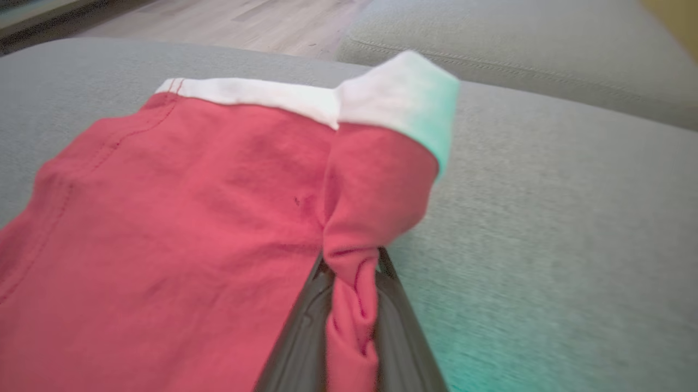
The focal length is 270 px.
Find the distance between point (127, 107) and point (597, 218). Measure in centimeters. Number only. 32.1
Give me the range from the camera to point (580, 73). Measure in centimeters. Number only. 33.7
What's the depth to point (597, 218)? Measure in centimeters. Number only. 13.6
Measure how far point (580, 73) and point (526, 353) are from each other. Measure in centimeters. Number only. 41.3
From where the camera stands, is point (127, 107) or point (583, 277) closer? point (583, 277)
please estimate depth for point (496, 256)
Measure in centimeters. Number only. 12.1
